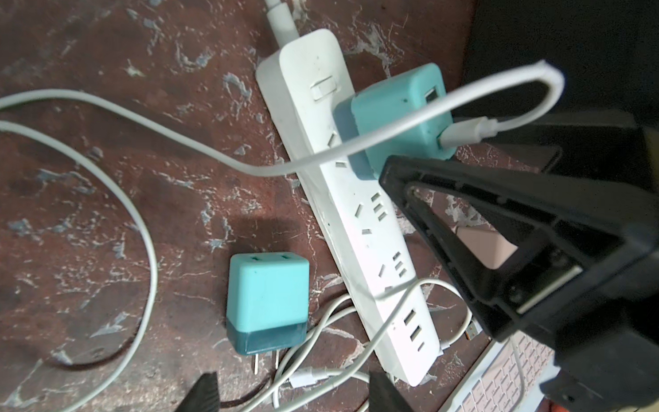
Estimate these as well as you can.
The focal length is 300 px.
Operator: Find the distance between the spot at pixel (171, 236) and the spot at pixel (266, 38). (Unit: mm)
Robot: About 111 millimeters apart.
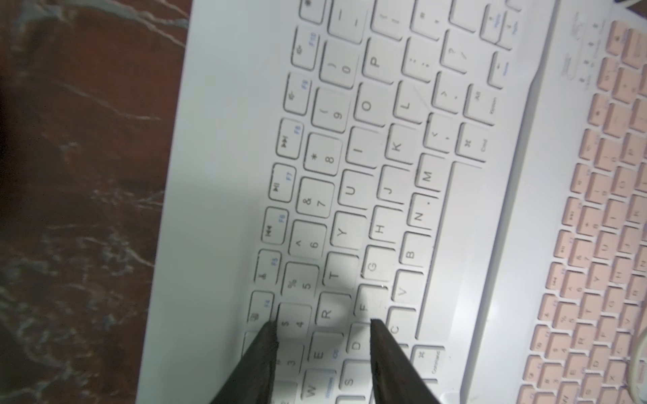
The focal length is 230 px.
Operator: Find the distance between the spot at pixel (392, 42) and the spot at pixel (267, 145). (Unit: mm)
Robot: About 61 millimeters apart.
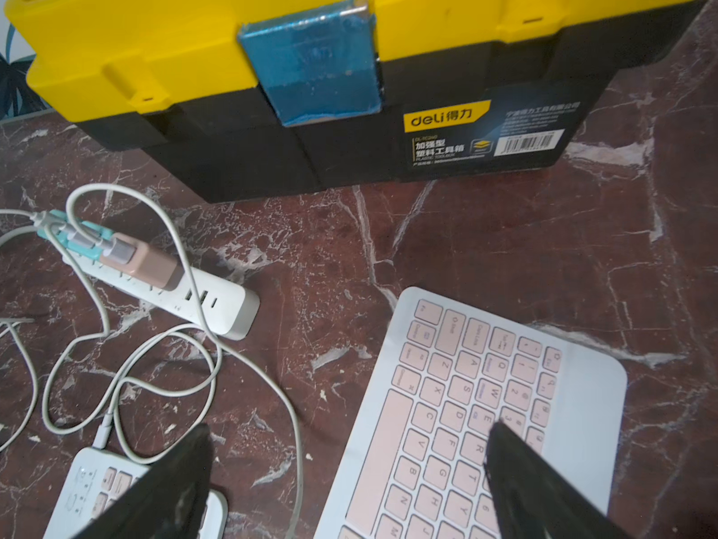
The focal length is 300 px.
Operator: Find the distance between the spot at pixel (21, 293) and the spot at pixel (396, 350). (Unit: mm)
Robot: About 426 millimeters apart.
